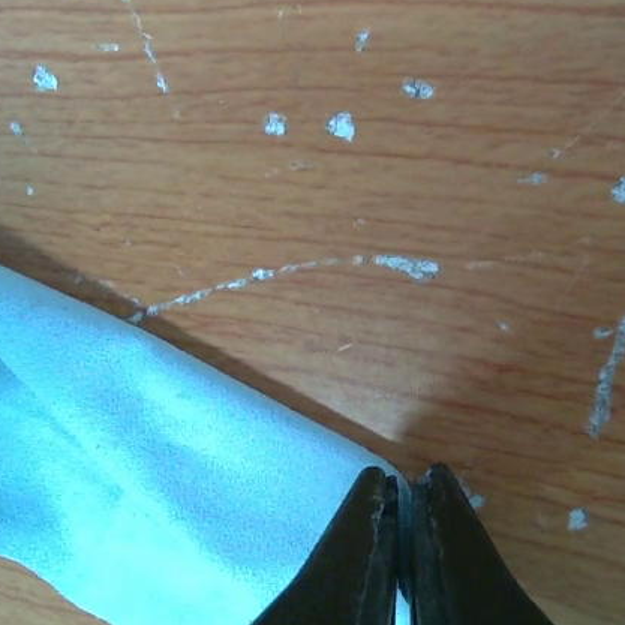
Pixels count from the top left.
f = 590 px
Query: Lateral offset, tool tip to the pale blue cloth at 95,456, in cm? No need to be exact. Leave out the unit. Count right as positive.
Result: -6
